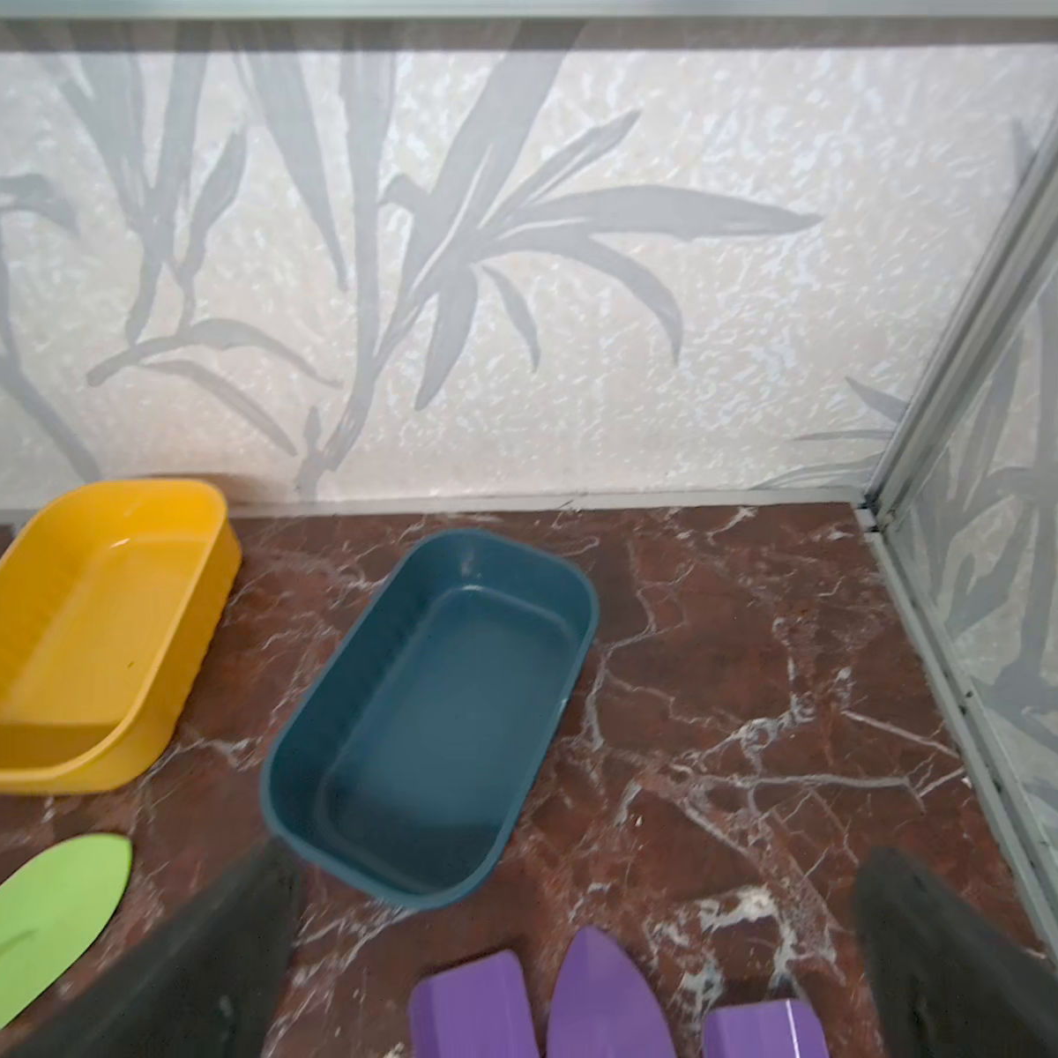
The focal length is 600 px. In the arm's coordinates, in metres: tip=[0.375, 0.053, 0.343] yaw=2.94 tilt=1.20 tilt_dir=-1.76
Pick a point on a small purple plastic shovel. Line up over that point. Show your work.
Small purple plastic shovel: pixel (603, 1019)
Spot straight below the gripper: (586, 1042)
Offset right in the picture ≈ 0.011 m
Offset up in the picture ≈ 0.008 m
Picture right, in the arm's axes = (cos(yaw), sin(yaw)) = (cos(2.94), sin(2.94)) = (-0.980, 0.200)
Picture up, in the arm's axes = (-sin(yaw), cos(yaw)) = (-0.200, -0.980)
Move = offset right · picture right + offset up · picture up = 0.011 · (-0.980, 0.200) + 0.008 · (-0.200, -0.980) = (-0.012, -0.006) m
New position = tip + move = (0.375, 0.053) + (-0.012, -0.006) = (0.363, 0.047) m
Distance to move = √((-0.012)² + (-0.006)²) = 0.013 m
Lined up already (within 0.02 m)? 0.013 < 0.02, so yes
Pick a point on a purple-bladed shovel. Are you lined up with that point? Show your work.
Purple-bladed shovel: pixel (468, 1008)
Spot straight below the gripper: (586, 1042)
Offset right in the picture ≈ -0.069 m
Offset up in the picture ≈ 0.013 m
Picture right, in the arm's axes = (cos(yaw), sin(yaw)) = (cos(2.94), sin(2.94)) = (-0.980, 0.200)
Picture up, in the arm's axes = (-sin(yaw), cos(yaw)) = (-0.200, -0.980)
Move = offset right · picture right + offset up · picture up = -0.069 · (-0.980, 0.200) + 0.013 · (-0.200, -0.980) = (0.065, -0.027) m
New position = tip + move = (0.375, 0.053) + (0.065, -0.027) = (0.440, 0.026) m
Distance to move = √(0.065² + (-0.027)²) = 0.070 m
Lined up (within 0.02 m)? 0.070 ≥ 0.02, so no
